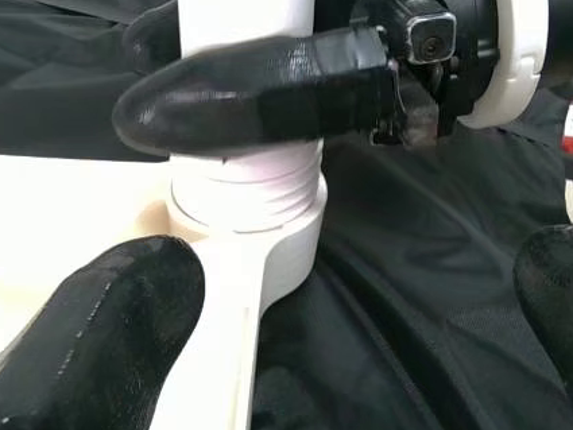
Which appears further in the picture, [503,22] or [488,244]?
[488,244]

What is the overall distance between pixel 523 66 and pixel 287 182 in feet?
0.268

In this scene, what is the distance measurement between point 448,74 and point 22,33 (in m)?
0.299

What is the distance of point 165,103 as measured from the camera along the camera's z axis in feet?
0.439

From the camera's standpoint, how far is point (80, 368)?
62mm

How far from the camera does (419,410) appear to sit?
19.0 centimetres

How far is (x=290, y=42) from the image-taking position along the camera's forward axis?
0.132 m

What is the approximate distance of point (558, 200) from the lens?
280 millimetres

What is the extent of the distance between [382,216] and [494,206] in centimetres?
6.2

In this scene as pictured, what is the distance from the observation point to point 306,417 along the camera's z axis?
0.186m

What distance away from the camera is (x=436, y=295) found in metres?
0.227

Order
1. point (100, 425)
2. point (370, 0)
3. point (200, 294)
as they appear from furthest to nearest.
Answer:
point (370, 0) → point (200, 294) → point (100, 425)

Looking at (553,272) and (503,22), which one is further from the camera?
(503,22)

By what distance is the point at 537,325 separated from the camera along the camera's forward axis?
0.296 ft

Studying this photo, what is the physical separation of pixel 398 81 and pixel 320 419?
11.7cm

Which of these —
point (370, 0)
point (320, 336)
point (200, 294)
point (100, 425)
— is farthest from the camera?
point (320, 336)

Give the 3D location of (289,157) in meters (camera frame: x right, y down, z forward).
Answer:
(0.001, -0.019, 0.175)

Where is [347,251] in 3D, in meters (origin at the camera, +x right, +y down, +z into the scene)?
(0.028, 0.017, 0.243)

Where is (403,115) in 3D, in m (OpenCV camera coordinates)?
(0.031, -0.026, 0.140)

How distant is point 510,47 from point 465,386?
124mm

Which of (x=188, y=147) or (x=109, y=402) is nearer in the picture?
(x=109, y=402)

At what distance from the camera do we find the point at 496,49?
139 millimetres

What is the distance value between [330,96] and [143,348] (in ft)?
0.262
